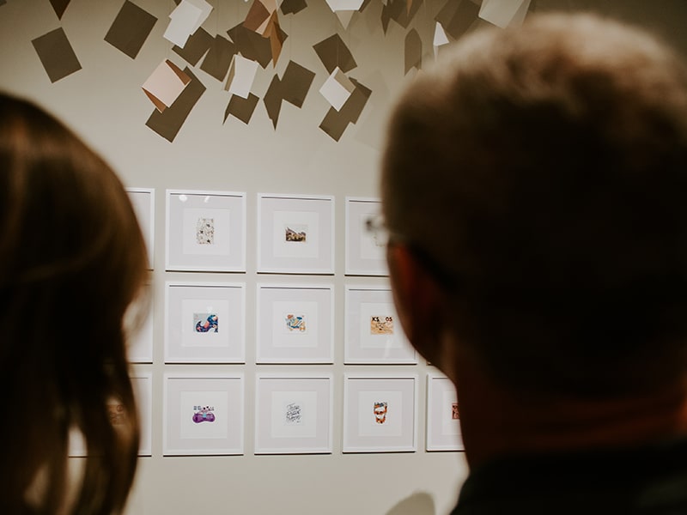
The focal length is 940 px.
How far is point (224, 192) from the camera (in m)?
3.38
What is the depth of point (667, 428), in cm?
166.8
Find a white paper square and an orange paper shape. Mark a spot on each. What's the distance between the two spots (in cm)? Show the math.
White paper square: pixel (243, 75), depth ≈ 339.9 cm
Orange paper shape: pixel (165, 84), depth ≈ 336.5 cm
Gap in the image plane ≈ 27.9 cm
Depth gap = 339.9 − 336.5 = 3.4 cm
Total distance = √(gap in the image plane² + depth gap²) = √(27.9² + 3.4²) = 28.1 cm
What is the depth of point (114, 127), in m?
3.35
